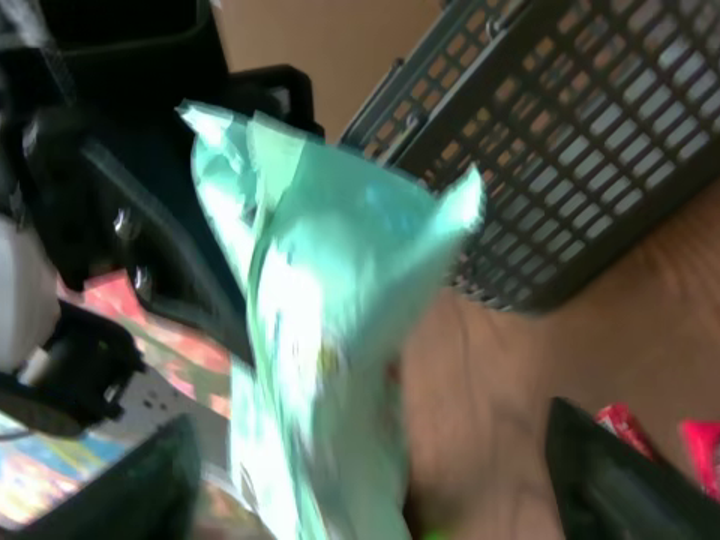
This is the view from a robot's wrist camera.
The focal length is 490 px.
Prompt: Figure out the three-component gripper-frame offset to the light green packet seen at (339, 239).
1: left 0.3 cm; down 4.3 cm; forward 0.0 cm
2: left 0.3 cm; up 4.3 cm; forward 0.0 cm
Response: 2

